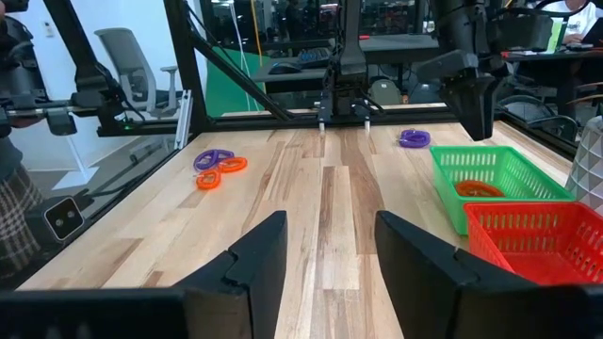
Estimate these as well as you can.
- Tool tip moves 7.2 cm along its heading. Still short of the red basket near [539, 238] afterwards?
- yes
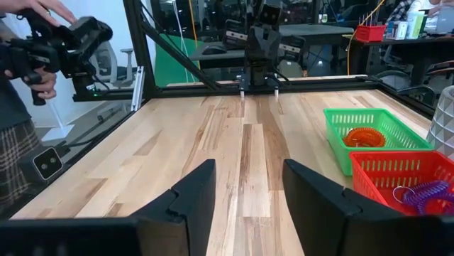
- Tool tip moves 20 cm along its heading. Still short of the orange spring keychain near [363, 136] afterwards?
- yes
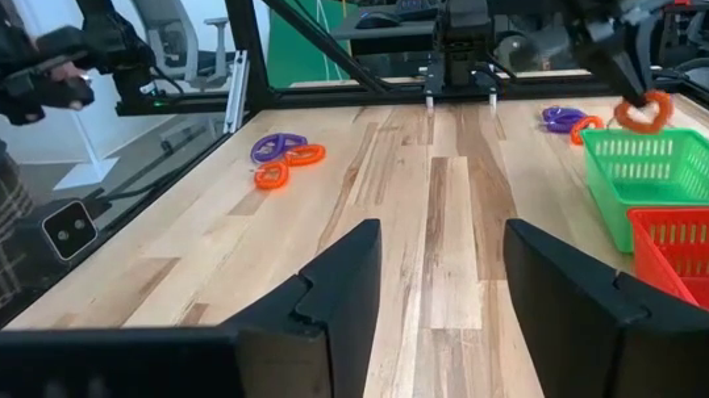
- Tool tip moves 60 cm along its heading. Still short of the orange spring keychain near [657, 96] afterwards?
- no
